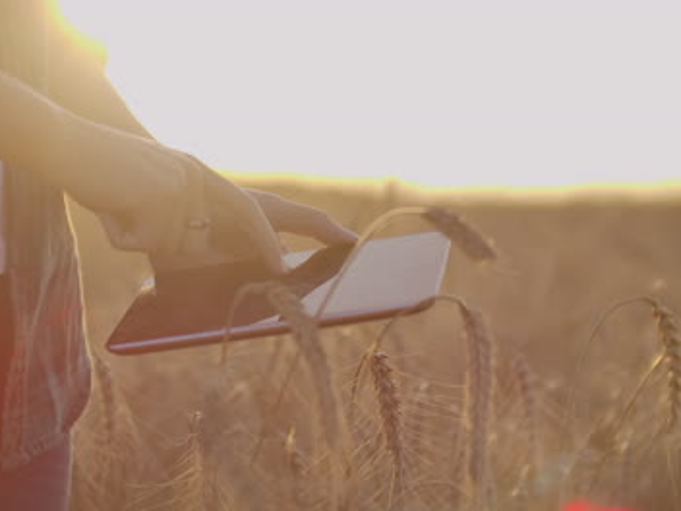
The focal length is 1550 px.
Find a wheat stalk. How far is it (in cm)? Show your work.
Location: (306, 349)
Endpoints: (275, 281), (337, 444)
Size in the image = √((337 - 275)² + (444 - 281)²) = 174 px
Actual size ≈ 9.8 cm
Depth = focal length · actual size / size in the image = 1550 · 9.8 / 174 = 87.3 cm
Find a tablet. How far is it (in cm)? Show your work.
Location: (308, 279)
Endpoints: (115, 330), (444, 264)
Size in the image = √((444 - 115)² + (330 - 264)²) = 336 px
Actual size ≈ 22.8 cm
Depth = focal length · actual size / size in the image = 1550 · 22.8 / 336 = 105.2 cm
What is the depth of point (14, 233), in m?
1.069
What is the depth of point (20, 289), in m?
1.076
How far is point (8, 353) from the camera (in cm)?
109.5
